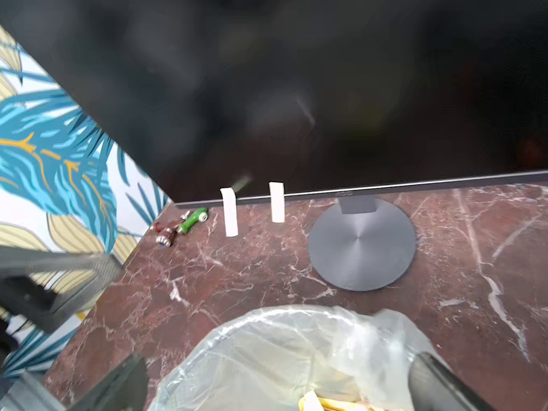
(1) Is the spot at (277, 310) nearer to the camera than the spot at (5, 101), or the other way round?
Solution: The spot at (277, 310)
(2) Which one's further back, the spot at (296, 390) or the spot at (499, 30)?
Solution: The spot at (296, 390)
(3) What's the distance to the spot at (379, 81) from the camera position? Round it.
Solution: 26 cm
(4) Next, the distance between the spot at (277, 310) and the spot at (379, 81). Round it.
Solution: 21 cm
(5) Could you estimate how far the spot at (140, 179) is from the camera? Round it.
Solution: 83 cm
